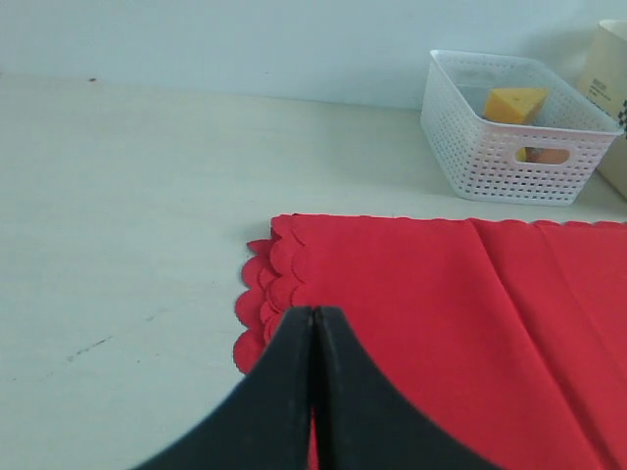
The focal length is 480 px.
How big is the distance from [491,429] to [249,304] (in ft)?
0.574

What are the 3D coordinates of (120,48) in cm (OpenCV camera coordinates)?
(-24.4, -21.1, 62.1)

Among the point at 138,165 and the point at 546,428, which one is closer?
the point at 546,428

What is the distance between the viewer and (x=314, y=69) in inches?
25.23

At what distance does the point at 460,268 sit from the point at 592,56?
0.363 meters

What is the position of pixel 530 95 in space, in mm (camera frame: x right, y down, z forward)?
(238, -128, 528)

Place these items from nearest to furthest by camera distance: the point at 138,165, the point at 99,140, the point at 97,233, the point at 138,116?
the point at 97,233, the point at 138,165, the point at 99,140, the point at 138,116

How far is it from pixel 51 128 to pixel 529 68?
574mm

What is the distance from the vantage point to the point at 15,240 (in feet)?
1.258

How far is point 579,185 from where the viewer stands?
49.4cm

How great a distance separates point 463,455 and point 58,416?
10.96 inches

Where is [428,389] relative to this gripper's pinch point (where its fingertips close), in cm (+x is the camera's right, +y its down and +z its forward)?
(7.1, 7.8, 18.4)

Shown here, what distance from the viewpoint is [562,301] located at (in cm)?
37.7

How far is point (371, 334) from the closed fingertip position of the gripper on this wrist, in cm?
22.3

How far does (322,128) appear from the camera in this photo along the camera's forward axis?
60.2 cm

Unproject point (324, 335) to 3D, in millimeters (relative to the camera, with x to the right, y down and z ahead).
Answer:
(3, 25, 98)

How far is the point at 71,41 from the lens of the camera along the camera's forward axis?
61.5 cm

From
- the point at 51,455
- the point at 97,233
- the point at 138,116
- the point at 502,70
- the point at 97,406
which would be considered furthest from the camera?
the point at 502,70

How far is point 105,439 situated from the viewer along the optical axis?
10.44 inches

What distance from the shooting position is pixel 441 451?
0.204 feet

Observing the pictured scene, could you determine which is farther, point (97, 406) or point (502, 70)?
point (502, 70)

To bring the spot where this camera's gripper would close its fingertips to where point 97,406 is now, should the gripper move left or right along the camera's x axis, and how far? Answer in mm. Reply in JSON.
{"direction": "left", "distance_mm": 124}

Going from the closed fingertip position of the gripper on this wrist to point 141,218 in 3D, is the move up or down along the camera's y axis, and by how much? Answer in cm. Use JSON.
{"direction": "up", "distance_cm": 2.7}

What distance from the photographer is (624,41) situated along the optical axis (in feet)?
1.719

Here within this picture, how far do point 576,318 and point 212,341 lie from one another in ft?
0.877

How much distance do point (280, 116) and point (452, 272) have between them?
324mm

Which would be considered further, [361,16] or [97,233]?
[361,16]
